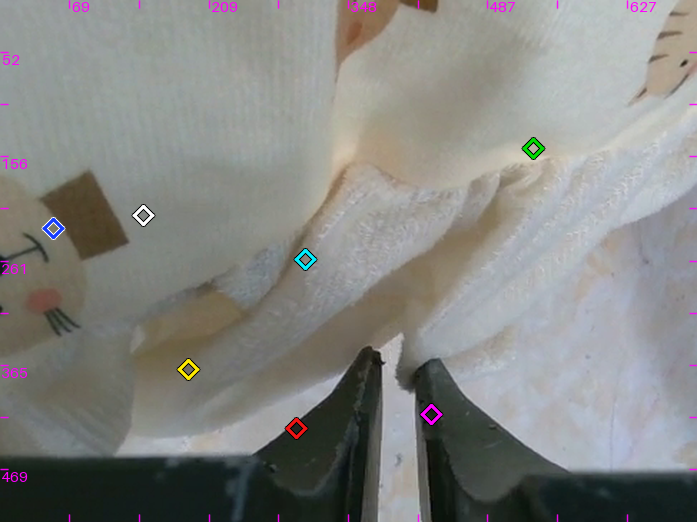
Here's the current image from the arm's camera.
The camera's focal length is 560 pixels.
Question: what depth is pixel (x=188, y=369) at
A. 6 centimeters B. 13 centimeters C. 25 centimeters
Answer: B.

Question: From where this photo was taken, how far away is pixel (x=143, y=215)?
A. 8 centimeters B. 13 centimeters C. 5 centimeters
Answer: A.

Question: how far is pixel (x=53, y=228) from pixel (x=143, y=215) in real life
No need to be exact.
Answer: 1 centimeter

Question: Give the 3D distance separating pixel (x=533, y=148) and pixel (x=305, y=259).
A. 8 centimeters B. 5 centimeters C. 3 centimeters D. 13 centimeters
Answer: B.

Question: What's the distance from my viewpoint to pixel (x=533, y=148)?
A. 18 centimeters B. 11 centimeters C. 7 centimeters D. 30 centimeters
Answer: B.

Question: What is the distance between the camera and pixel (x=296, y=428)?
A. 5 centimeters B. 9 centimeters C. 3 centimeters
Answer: B.

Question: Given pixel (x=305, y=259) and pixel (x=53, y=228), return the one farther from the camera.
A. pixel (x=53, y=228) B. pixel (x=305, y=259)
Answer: B.

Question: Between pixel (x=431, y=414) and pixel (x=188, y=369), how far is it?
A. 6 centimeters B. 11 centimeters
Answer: A.

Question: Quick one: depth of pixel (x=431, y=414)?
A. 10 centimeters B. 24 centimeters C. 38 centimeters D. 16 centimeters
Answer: A.

